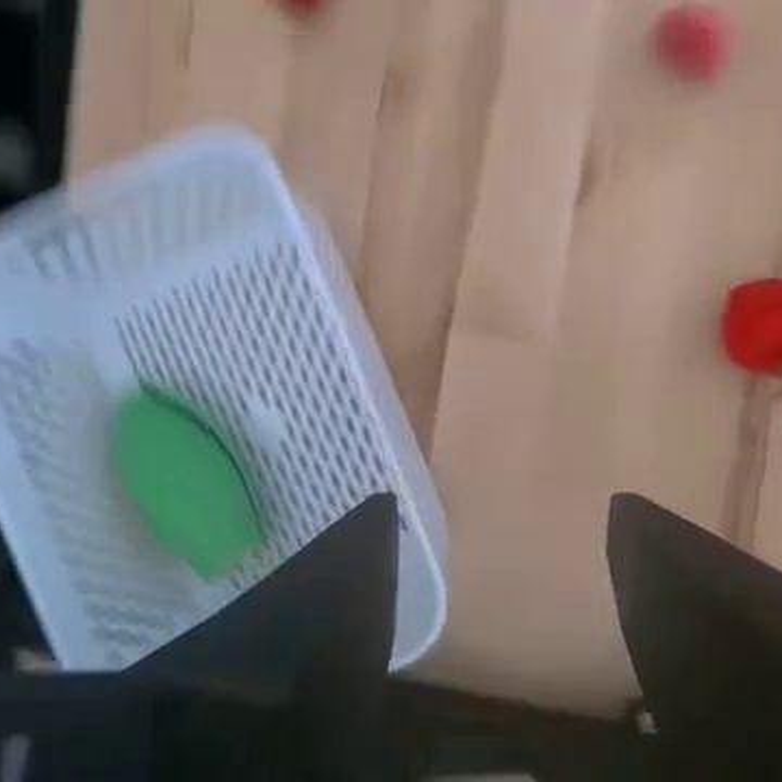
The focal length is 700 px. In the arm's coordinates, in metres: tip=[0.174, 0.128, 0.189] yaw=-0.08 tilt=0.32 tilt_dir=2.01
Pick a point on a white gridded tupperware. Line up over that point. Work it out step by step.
White gridded tupperware: at (159, 279)
Where the gripper would land: (546, 400)
Gap right in the image ≈ -0.178 m
Gap up in the image ≈ 0.054 m
Image right, in the arm's axes = (cos(yaw), sin(yaw)) = (cos(-0.08), sin(-0.08)) = (0.997, -0.080)
Image up, in the arm's axes = (-sin(yaw), cos(yaw)) = (0.080, 0.997)
Move = gap right × image right + gap up × image up = -0.178 × (0.997, -0.080) + 0.054 × (0.080, 0.997) = (-0.173, 0.068) m
Goal = tip + move = (0.174, 0.128) + (-0.173, 0.068) = (0.001, 0.196) m
Distance to move = √((-0.173)² + 0.068²) = 0.186 m
Already lined up (within 0.02 m)? 0.186 ≥ 0.02, so no
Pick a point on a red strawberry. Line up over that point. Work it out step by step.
Red strawberry: at (691, 35)
Where the gripper would land: (546, 400)
Gap right in the image ≈ 0.056 m
Gap up in the image ≈ 0.148 m
Image right, in the arm's axes = (cos(yaw), sin(yaw)) = (cos(-0.08), sin(-0.08)) = (0.997, -0.080)
Image up, in the arm's axes = (-sin(yaw), cos(yaw)) = (0.080, 0.997)
Move = gap right × image right + gap up × image up = 0.056 × (0.997, -0.080) + 0.148 × (0.080, 0.997) = (0.068, 0.143) m
Goal = tip + move = (0.174, 0.128) + (0.068, 0.143) = (0.242, 0.271) m
Distance to move = √(0.068² + 0.143²) = 0.158 m
Already lined up (within 0.02 m)? 0.158 ≥ 0.02, so no
